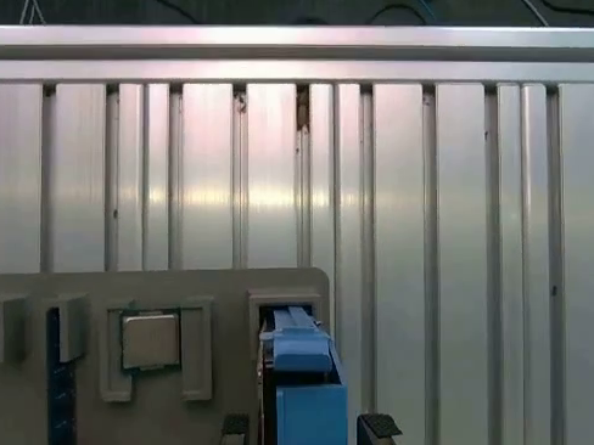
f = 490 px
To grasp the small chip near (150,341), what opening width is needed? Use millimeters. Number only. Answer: 32
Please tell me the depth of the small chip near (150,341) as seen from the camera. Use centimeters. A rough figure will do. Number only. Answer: 28
